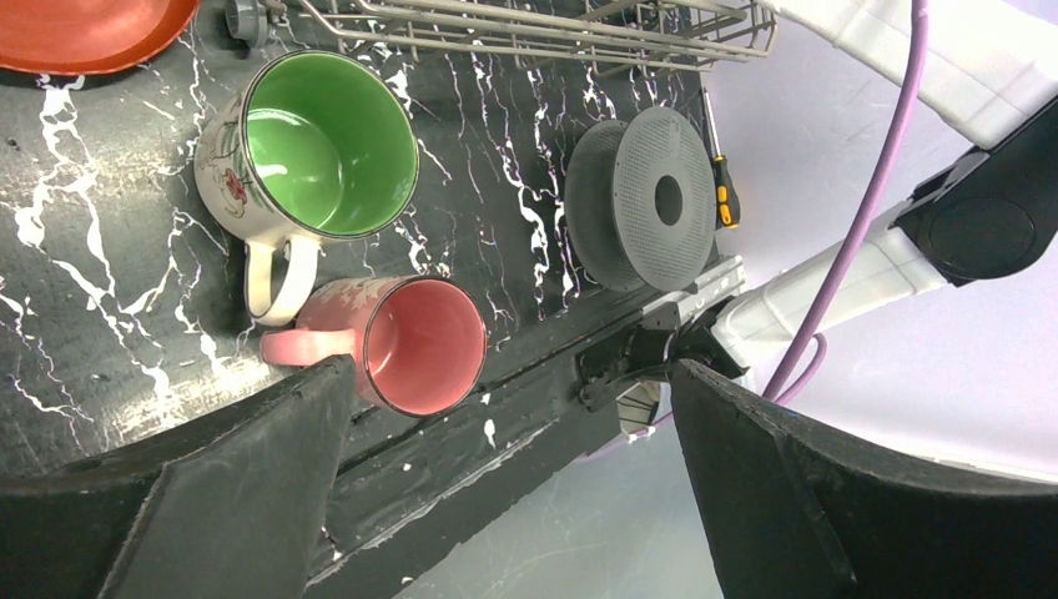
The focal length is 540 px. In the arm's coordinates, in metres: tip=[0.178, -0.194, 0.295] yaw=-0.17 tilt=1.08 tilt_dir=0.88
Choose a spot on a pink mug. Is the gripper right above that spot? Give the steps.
Pink mug: pixel (402, 321)
Going straight down, the gripper lands at: (274, 336)
Error right in the picture ≈ 0.117 m
Error up in the picture ≈ 0.003 m
Picture right, in the arm's axes = (cos(yaw), sin(yaw)) = (cos(-0.17), sin(-0.17)) = (0.986, -0.169)
Picture up, in the arm's axes = (-sin(yaw), cos(yaw)) = (0.169, 0.986)
Move = error right · picture right + error up · picture up = 0.117 · (0.986, -0.169) + 0.003 · (0.169, 0.986) = (0.116, -0.017) m
Target = tip + move = (0.178, -0.194) + (0.116, -0.017) = (0.294, -0.211) m
Distance to move = √(0.116² + (-0.017)²) = 0.117 m
Lined up (within 0.02 m)? 0.117 ≥ 0.02, so no
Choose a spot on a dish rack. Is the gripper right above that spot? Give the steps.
Dish rack: pixel (648, 36)
Going straight down, the gripper lands at: (274, 336)
Error right in the picture ≈ 0.251 m
Error up in the picture ≈ 0.220 m
Picture right, in the arm's axes = (cos(yaw), sin(yaw)) = (cos(-0.17), sin(-0.17)) = (0.986, -0.169)
Picture up, in the arm's axes = (-sin(yaw), cos(yaw)) = (0.169, 0.986)
Move = error right · picture right + error up · picture up = 0.251 · (0.986, -0.169) + 0.220 · (0.169, 0.986) = (0.285, 0.175) m
Target = tip + move = (0.178, -0.194) + (0.285, 0.175) = (0.463, -0.019) m
Distance to move = √(0.285² + 0.175²) = 0.334 m
Lined up (within 0.02 m)? 0.334 ≥ 0.02, so no
